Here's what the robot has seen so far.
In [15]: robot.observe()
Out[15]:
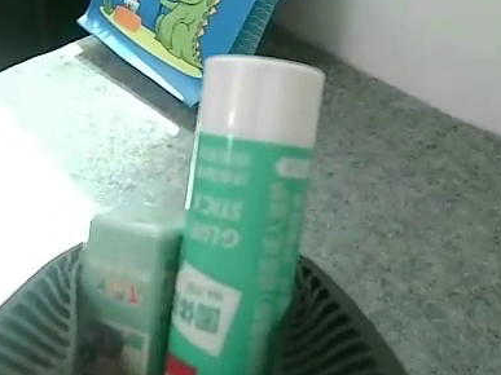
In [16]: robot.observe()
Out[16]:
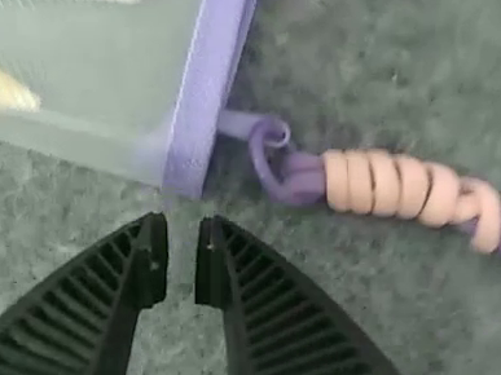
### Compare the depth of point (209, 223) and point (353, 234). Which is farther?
Point (353, 234).

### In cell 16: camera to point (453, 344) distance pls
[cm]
15.8 centimetres.

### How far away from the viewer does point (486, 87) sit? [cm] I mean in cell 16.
17.1 centimetres.

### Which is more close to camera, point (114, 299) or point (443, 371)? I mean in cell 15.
Point (114, 299).

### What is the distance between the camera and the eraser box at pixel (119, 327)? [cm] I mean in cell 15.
10.9 centimetres.

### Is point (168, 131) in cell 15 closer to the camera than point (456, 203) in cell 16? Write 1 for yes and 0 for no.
0

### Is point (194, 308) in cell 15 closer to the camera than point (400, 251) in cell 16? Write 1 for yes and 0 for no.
1

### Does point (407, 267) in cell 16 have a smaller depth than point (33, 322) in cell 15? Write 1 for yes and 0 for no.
0

